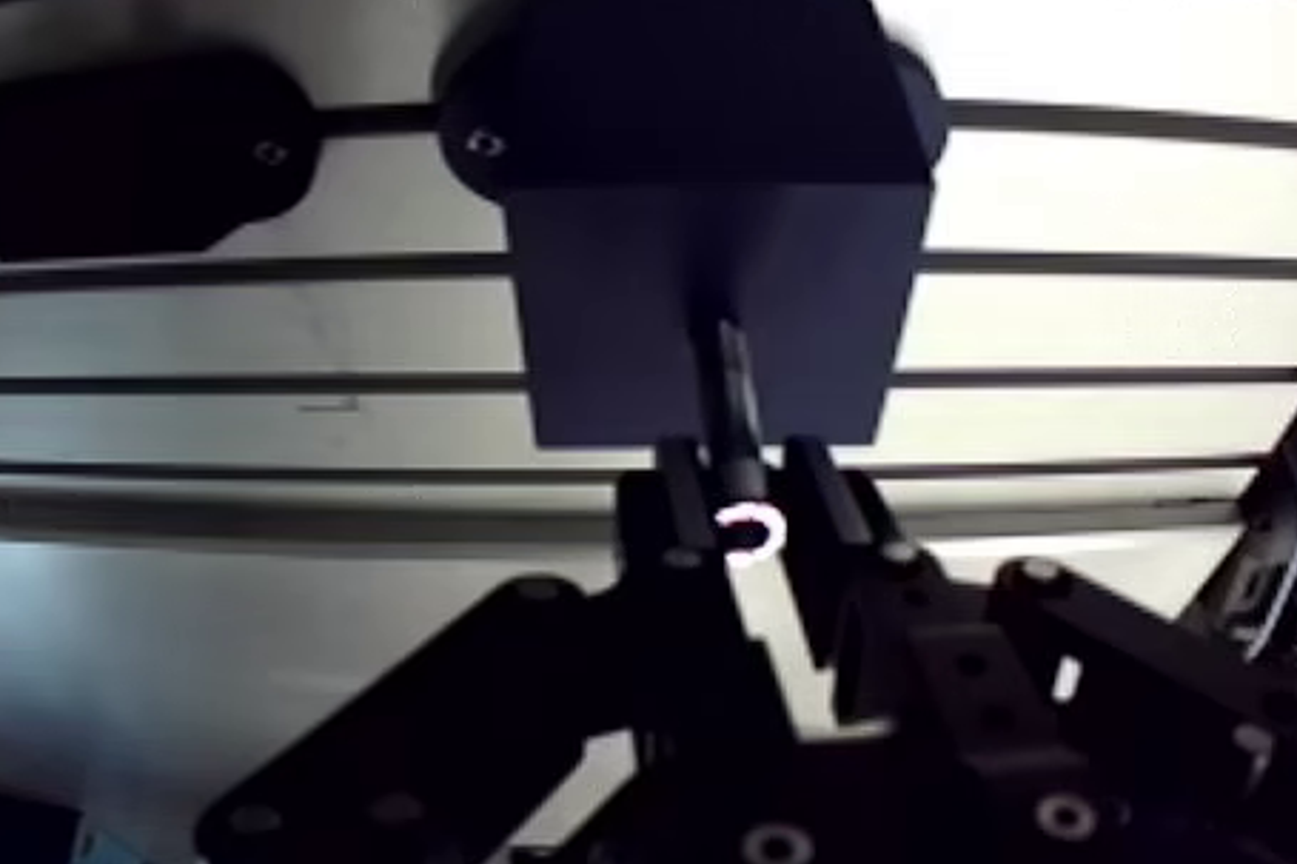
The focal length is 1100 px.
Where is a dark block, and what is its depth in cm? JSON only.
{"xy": [702, 175], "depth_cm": 18.1}
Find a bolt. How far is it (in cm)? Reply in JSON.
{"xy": [1070, 816], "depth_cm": 8.0}
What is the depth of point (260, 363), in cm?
33.1
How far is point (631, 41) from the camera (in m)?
0.21
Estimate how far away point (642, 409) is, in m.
0.23
